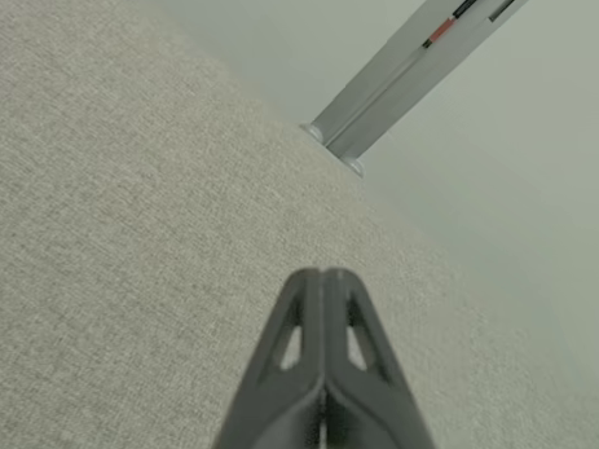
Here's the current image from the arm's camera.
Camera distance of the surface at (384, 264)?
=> 381mm
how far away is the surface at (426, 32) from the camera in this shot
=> 718mm
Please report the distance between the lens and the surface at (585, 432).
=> 424mm
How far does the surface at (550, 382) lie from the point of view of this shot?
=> 439mm
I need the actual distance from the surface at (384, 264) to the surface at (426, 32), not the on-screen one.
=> 423mm
